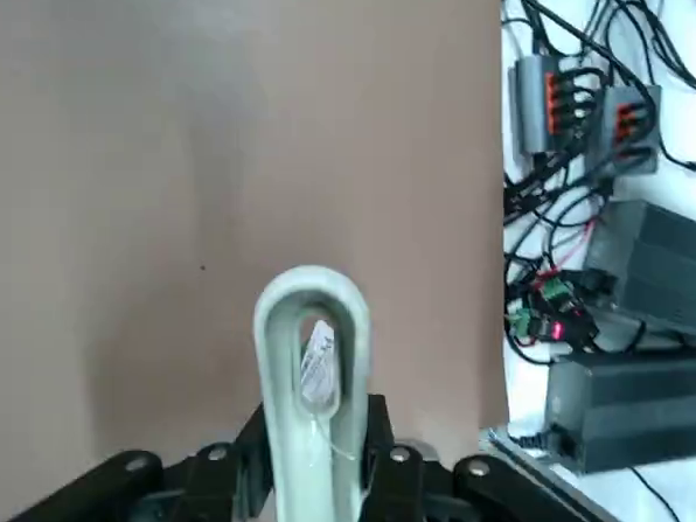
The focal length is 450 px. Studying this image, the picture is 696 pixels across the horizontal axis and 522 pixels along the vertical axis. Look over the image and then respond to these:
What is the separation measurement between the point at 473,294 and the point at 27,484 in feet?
1.383

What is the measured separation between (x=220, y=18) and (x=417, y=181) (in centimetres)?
21.8

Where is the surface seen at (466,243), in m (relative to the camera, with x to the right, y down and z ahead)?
(0.119, -0.018, 0.455)

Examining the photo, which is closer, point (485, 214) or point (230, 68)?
point (230, 68)

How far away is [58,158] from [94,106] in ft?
0.155

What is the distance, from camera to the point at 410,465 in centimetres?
10.3

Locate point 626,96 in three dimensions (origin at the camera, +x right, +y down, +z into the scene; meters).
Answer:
(0.285, -0.169, 0.461)

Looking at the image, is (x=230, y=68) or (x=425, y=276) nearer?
(x=230, y=68)

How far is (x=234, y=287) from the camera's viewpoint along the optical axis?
0.389 meters

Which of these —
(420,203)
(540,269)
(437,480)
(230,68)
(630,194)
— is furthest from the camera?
(630,194)

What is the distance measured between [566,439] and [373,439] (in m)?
0.456

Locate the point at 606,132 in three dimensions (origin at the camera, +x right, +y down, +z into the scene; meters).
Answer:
(0.258, -0.128, 0.450)

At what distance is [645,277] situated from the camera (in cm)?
46.5

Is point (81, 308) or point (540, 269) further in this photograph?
point (540, 269)

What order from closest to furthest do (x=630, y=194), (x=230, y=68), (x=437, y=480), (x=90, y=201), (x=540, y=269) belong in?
(x=437, y=480), (x=90, y=201), (x=230, y=68), (x=540, y=269), (x=630, y=194)

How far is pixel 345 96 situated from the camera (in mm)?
405

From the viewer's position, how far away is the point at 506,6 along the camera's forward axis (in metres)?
0.452

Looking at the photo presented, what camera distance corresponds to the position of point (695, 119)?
0.541m

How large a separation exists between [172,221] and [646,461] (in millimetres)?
552

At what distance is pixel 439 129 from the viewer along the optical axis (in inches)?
17.15

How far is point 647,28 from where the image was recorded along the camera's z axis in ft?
1.660

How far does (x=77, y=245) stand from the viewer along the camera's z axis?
0.351 m

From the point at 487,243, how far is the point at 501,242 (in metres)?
0.017
